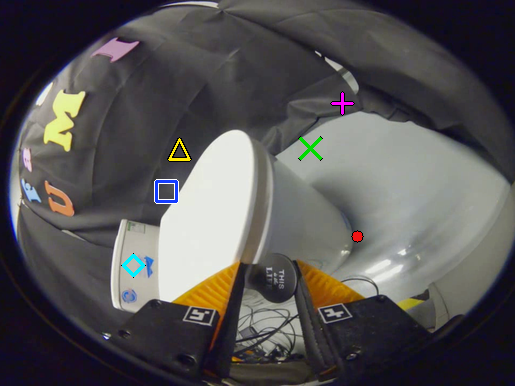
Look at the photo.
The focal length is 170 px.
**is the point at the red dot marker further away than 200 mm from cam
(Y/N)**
Y

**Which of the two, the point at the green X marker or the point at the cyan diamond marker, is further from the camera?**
point at the green X marker

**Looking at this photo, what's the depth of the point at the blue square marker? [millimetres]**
1016

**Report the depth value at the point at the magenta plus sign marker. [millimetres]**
625

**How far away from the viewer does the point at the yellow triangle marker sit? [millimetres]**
850

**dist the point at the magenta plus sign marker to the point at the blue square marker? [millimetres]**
1155

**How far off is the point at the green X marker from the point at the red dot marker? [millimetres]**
524

